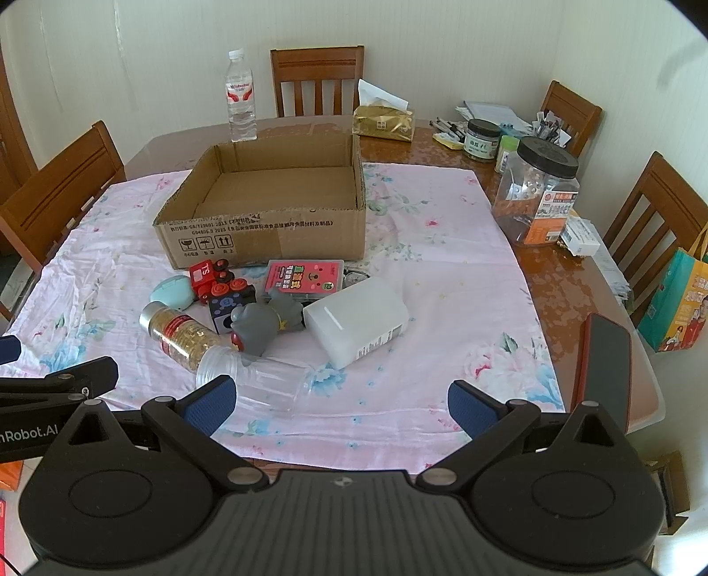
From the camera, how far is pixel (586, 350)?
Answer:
Its depth is about 30.0 cm.
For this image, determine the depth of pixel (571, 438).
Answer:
6.1 cm.
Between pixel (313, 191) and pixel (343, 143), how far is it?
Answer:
They're about 11.0 cm apart.
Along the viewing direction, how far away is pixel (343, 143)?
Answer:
Looks like 50.8 cm.
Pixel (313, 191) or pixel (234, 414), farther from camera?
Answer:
Pixel (313, 191), I'd say.
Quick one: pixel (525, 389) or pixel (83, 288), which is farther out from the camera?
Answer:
That's pixel (83, 288).
